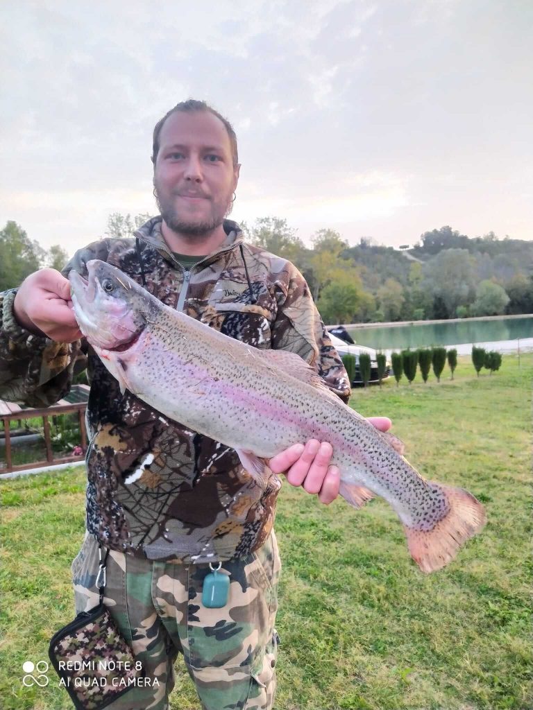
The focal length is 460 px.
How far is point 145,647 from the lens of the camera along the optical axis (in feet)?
7.88

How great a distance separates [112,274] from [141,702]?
2.17m

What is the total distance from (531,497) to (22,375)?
7.18m

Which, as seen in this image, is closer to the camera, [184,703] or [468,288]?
[184,703]

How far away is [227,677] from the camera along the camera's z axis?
2342 millimetres

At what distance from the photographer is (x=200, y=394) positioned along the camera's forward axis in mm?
2238

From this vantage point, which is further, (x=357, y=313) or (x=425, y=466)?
(x=357, y=313)

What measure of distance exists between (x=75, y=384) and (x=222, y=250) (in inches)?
360

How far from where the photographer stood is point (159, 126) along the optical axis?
2605mm

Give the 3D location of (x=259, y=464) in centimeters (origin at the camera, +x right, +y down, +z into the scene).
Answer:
(-4, 54, 229)

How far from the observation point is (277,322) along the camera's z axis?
2609mm

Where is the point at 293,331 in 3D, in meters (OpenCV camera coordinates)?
(0.15, -0.13, 2.61)

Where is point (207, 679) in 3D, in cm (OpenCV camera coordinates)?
(-30, 164, 234)

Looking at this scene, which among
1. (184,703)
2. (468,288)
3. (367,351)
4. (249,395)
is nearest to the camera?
(249,395)

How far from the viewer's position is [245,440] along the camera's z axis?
7.39ft

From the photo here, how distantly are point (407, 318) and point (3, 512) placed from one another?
63.4m

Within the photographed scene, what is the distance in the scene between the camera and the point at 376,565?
5328 millimetres

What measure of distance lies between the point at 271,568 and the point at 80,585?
1016 mm

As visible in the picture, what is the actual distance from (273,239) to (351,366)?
42937 millimetres

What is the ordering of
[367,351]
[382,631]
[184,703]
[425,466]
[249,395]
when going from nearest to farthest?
[249,395], [184,703], [382,631], [425,466], [367,351]

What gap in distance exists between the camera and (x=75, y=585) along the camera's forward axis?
2492mm

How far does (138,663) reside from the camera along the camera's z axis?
2.38 m

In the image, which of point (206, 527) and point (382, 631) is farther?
point (382, 631)
